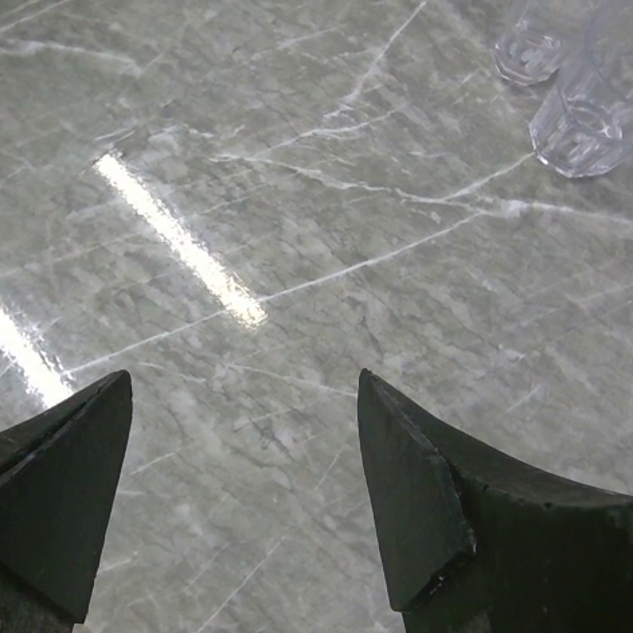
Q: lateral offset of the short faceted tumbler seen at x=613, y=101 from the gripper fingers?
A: Right: 9.1 inches.
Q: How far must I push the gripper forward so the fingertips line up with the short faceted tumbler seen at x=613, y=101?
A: 9.7 inches.
